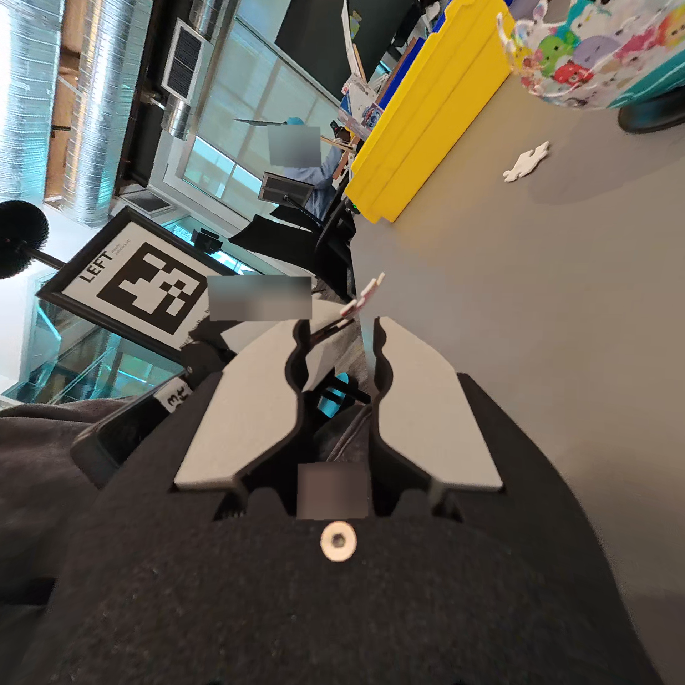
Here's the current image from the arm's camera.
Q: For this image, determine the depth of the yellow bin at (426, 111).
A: 40.5 cm
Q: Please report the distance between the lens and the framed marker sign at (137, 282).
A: 59.1 cm
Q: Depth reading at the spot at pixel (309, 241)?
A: 132.4 cm
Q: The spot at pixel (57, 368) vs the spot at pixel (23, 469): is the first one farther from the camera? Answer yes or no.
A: Yes
